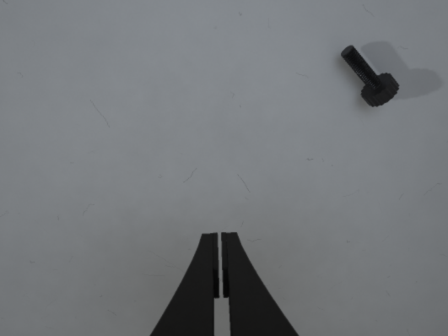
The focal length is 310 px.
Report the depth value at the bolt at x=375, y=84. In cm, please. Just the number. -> 12.9
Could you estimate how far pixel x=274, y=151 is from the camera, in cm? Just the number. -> 15.6
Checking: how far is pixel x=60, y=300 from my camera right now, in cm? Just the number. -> 20.8
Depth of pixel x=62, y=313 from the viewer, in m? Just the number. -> 0.214
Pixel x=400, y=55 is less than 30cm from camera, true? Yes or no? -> Yes.
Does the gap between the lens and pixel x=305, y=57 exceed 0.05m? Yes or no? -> Yes.
